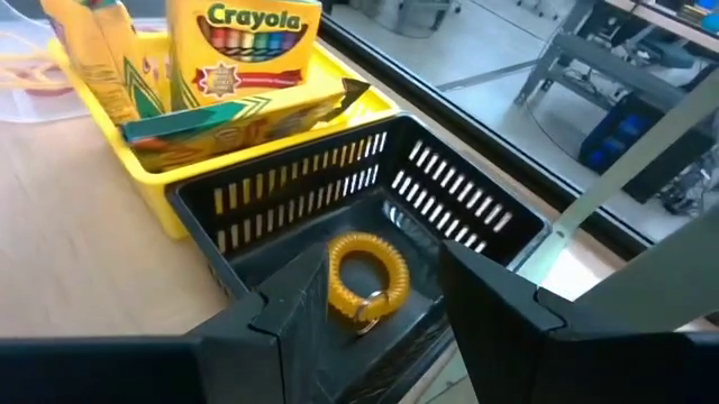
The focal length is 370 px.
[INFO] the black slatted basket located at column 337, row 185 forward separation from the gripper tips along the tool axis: 110 millimetres.
